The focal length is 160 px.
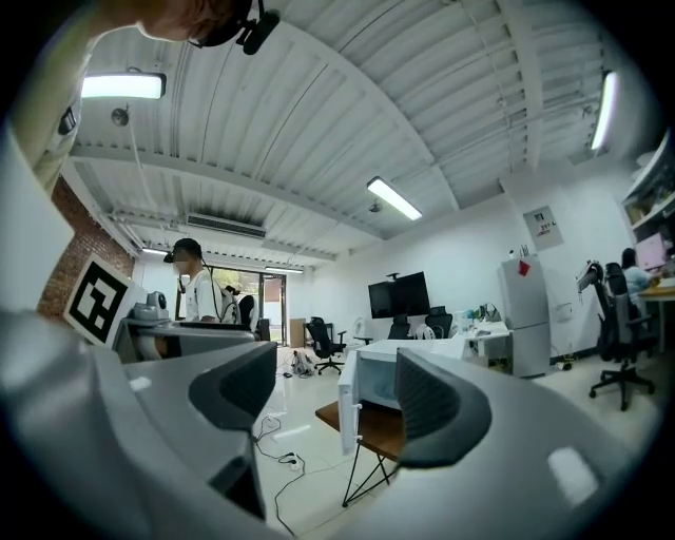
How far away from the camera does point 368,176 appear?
2213mm

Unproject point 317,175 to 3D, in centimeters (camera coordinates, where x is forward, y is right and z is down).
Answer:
(220.4, -29.9, -132.1)

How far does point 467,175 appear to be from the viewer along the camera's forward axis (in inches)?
77.22

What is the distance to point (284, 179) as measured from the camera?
223.9cm

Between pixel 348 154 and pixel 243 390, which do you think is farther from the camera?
pixel 348 154

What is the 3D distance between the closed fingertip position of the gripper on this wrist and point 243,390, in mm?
64

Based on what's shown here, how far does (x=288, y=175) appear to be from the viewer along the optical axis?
2173 millimetres

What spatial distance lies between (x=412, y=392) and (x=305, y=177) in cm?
262.2

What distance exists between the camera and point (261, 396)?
6.4 centimetres

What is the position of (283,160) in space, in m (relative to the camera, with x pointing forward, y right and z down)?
(1.921, -0.759, -1.425)

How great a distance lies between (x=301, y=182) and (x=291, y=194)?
0.277 metres

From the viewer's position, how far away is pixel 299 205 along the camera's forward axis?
2.534m

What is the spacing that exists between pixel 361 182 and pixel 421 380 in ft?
8.694

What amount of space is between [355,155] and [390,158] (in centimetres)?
48.7

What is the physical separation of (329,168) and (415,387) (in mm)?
2477

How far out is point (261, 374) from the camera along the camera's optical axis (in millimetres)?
66

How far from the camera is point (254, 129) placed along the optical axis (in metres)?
1.430

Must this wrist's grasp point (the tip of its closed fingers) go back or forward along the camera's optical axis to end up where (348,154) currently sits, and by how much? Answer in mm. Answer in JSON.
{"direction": "forward", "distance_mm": 1770}

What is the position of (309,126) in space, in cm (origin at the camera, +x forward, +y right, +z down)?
(149.2, -32.9, -159.6)

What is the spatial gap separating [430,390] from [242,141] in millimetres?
2536

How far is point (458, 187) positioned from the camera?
2221mm
